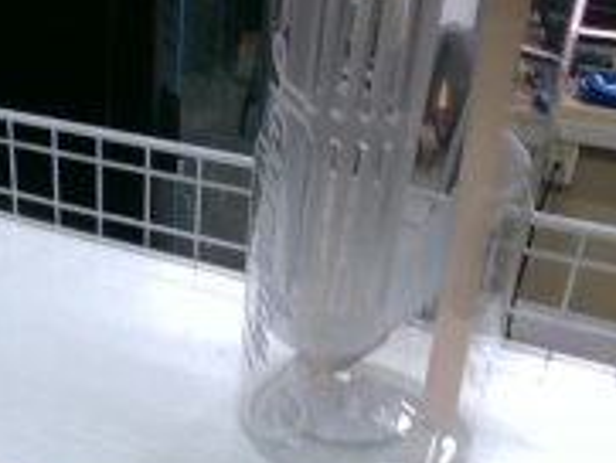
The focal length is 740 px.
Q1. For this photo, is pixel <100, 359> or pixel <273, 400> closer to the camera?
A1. pixel <273, 400>

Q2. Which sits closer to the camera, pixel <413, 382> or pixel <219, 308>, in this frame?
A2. pixel <413, 382>

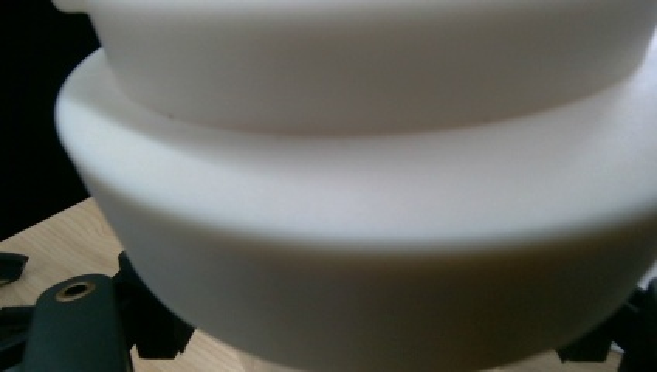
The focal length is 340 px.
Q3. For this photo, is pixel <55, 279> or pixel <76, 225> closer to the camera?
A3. pixel <55, 279>

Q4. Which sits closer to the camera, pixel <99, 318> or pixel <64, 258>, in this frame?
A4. pixel <99, 318>

